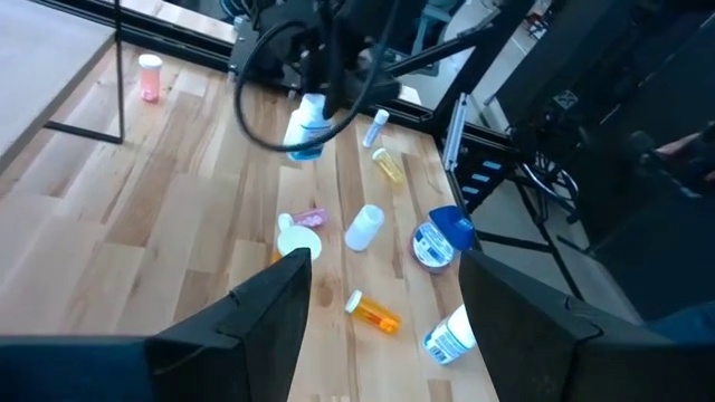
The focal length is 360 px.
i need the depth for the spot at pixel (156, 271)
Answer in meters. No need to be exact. The depth is 0.37 meters.
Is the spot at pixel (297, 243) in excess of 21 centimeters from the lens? yep
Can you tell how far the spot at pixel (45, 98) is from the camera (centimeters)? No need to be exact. 27 centimeters or so.
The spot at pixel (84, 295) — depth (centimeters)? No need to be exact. Roughly 33 centimeters from the viewpoint.
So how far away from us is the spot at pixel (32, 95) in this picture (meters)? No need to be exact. It's about 0.27 meters away.
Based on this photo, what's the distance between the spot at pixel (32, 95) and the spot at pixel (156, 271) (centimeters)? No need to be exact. Best guess: 18 centimeters.
